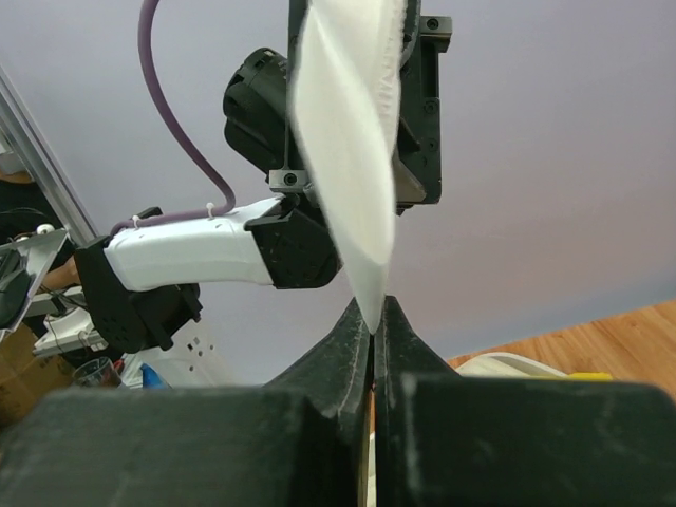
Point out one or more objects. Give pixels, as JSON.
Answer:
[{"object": "filter", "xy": [346, 137]}]

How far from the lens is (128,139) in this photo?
71.7cm

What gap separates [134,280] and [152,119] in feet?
1.191

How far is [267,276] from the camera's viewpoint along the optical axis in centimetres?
35.8

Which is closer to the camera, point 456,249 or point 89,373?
point 456,249

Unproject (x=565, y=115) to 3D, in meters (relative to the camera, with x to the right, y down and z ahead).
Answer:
(0.360, -0.218, 0.685)

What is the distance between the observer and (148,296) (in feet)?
1.518

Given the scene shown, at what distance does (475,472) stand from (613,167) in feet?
2.743

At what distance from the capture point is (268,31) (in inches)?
25.21

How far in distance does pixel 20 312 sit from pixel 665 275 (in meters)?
1.086

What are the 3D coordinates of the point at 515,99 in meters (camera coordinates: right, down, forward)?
(0.276, -0.238, 0.679)

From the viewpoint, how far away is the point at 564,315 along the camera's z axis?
33.00 inches

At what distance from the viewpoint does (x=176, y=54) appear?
0.660 metres

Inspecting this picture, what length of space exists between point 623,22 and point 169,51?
25.97 inches

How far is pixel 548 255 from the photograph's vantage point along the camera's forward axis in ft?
2.583

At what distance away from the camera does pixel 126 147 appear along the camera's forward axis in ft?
2.370

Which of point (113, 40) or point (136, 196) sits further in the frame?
point (136, 196)

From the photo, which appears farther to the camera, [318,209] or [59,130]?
[59,130]
